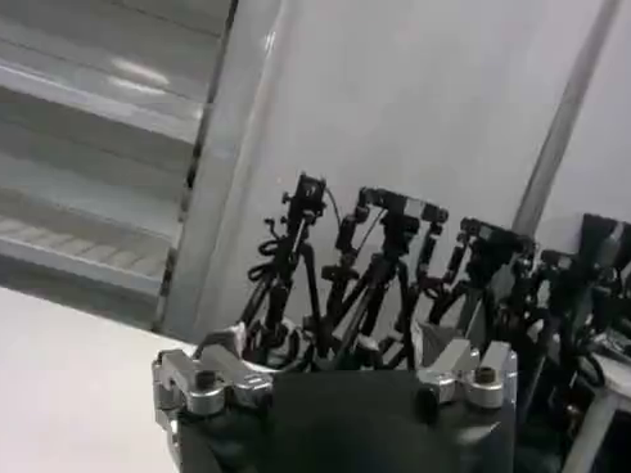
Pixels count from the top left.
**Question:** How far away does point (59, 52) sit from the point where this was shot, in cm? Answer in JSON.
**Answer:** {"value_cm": 127.6}

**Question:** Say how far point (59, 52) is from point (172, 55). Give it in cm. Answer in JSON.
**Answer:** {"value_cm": 33.5}

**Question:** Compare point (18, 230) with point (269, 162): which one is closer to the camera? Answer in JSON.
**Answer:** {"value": "point (18, 230)"}

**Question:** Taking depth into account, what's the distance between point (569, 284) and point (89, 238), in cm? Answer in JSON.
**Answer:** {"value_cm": 133.3}

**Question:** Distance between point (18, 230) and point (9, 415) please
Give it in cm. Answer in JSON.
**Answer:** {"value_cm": 83.1}

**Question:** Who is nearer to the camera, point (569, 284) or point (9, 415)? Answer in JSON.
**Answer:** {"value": "point (9, 415)"}

